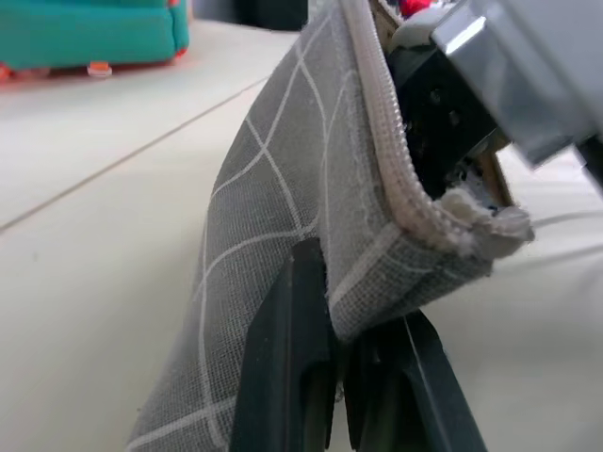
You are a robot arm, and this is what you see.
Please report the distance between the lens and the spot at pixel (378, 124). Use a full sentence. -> The camera sees the spot at pixel (378, 124) at a depth of 0.064 metres.
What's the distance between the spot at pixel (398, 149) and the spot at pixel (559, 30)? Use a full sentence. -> A string stretched from the spot at pixel (398, 149) to the spot at pixel (559, 30) would measure 0.046 metres.
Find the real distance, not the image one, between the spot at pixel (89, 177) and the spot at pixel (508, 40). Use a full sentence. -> The Euclidean distance from the spot at pixel (89, 177) to the spot at pixel (508, 40) measures 0.256 metres.
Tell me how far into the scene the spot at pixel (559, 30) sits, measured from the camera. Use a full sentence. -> The camera is separated from the spot at pixel (559, 30) by 0.073 metres.
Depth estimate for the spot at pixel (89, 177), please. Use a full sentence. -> In this image, the depth of the spot at pixel (89, 177) is roughly 0.251 metres.
